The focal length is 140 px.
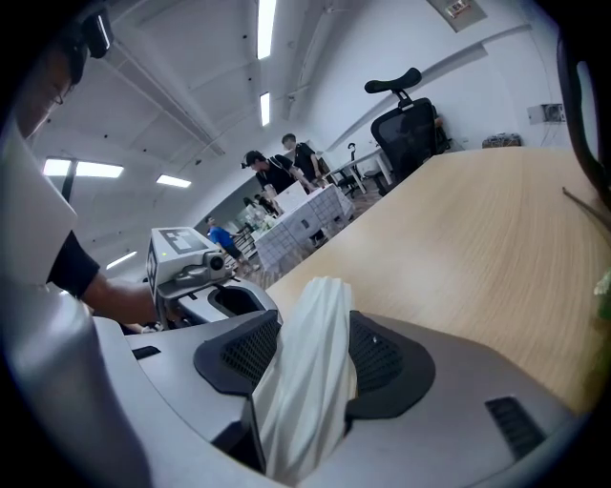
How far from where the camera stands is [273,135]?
13.191ft

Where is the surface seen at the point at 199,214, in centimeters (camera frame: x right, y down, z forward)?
(-400.0, -105.7, 427.1)

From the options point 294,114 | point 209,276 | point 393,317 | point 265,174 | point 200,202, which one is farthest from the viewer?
point 200,202

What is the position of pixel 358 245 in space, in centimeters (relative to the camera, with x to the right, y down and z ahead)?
(9.0, 0.1, 27.6)

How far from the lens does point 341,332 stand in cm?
10.0

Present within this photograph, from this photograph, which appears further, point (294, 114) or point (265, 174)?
point (294, 114)

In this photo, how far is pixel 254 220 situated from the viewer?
1.340 m

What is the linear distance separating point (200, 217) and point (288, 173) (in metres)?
4.516

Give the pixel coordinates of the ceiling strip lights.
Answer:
(265, 29)

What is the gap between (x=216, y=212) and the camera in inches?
181.34

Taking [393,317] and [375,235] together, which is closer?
[393,317]

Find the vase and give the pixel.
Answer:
(306, 401)

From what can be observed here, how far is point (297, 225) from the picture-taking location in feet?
4.318

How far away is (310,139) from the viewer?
4.282 metres

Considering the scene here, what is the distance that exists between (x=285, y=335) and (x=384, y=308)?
11.0 centimetres

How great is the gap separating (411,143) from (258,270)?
3.636 metres

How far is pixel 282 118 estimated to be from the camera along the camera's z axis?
3825 mm

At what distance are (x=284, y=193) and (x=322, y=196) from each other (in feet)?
1.645

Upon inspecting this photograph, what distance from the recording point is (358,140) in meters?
2.984
